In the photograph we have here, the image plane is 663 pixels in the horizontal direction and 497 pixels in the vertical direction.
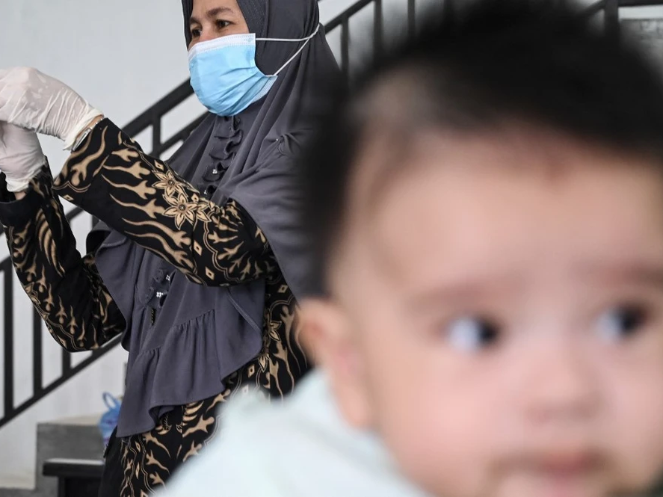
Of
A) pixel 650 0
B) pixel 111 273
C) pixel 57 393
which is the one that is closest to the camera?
pixel 111 273

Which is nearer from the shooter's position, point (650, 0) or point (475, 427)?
point (475, 427)

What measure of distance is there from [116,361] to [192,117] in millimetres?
1490

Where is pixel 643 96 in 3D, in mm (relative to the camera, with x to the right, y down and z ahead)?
(174, -85, 452)

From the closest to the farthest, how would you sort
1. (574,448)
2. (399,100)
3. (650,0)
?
(574,448)
(399,100)
(650,0)

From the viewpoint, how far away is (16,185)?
4.36ft

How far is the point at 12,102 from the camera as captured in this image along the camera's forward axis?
1.32 m

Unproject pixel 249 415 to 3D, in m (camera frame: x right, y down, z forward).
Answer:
(-0.07, 0.13, 0.65)

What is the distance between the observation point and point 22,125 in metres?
1.34

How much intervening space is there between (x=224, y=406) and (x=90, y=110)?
529 millimetres

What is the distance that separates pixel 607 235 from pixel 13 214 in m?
1.11

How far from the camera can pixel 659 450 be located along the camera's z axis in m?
0.42

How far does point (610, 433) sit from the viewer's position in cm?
41

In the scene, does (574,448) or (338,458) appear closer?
(574,448)

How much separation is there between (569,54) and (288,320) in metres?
0.88

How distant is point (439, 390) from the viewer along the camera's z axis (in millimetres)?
434

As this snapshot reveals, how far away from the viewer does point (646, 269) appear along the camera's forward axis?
0.43 meters

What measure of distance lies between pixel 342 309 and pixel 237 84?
103cm

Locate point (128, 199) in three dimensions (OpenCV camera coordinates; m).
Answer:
(-0.30, -0.07, 1.18)

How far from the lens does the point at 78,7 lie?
4.84 metres

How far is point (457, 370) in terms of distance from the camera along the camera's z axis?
43 centimetres

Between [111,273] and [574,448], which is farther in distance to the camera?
[111,273]

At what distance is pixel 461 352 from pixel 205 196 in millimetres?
985
